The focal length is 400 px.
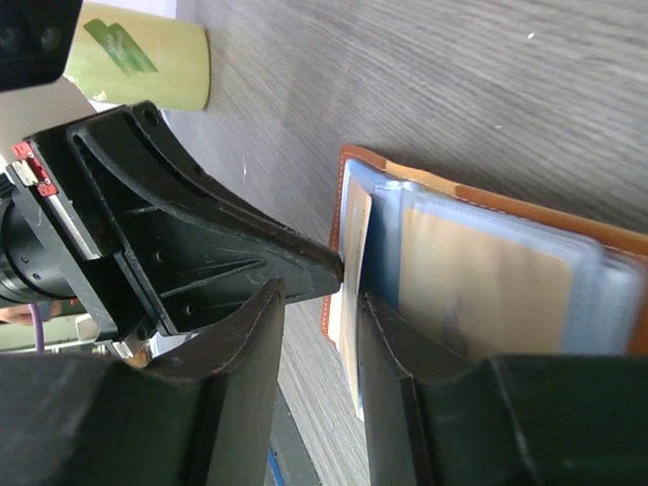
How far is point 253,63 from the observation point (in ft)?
0.946

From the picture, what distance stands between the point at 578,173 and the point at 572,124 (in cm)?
1.3

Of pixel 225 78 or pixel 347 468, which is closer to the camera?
pixel 347 468

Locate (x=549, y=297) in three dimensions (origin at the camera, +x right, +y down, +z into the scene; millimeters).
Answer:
(51, 13, 90)

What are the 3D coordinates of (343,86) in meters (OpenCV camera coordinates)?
(0.009, -0.076, 0.193)

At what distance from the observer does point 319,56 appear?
8.28 inches

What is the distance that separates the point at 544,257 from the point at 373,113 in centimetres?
10.8

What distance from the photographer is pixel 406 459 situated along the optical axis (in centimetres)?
6.5

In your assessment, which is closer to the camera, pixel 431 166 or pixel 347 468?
pixel 431 166

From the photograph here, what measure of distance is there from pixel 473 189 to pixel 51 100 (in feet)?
0.565

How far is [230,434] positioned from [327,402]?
0.565ft

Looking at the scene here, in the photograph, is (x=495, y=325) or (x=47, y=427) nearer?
(x=47, y=427)

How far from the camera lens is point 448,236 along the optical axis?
11.3cm

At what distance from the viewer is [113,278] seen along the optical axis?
170mm

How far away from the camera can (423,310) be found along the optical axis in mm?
127

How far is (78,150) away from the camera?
144 millimetres

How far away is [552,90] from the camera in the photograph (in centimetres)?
10.7

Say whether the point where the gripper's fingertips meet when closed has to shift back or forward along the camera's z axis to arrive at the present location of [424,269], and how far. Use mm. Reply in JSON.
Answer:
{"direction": "back", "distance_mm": 26}

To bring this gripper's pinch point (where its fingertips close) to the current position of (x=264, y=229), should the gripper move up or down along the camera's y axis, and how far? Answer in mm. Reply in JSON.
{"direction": "up", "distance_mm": 24}

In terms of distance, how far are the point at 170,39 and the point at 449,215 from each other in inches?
13.87

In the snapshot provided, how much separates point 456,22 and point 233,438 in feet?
0.460

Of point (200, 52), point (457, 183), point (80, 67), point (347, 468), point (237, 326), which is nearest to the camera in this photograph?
point (237, 326)

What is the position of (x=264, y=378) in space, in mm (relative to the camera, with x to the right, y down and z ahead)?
(-16, 35, 101)

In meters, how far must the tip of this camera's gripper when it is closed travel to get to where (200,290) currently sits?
0.066

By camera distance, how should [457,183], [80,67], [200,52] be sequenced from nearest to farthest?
[457,183] → [80,67] → [200,52]

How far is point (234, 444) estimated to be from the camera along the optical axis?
0.070 m

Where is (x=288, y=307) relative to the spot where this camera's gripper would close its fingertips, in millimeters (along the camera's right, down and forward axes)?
(-22, 25, 115)
